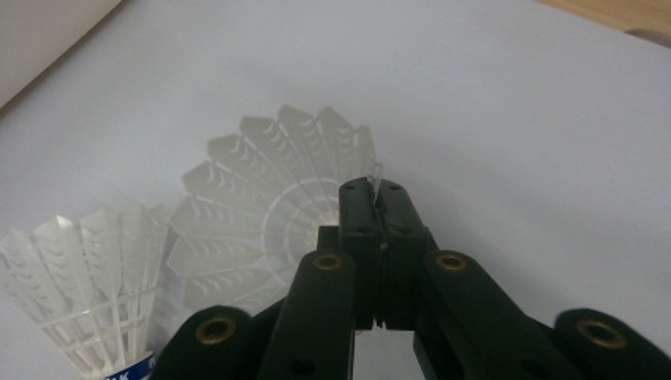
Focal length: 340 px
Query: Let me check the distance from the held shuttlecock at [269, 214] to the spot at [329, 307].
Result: 0.099 metres
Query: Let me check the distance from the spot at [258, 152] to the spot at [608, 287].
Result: 0.167 metres
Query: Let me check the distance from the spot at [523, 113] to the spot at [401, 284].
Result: 0.151 metres
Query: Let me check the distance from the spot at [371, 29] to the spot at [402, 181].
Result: 0.103 metres
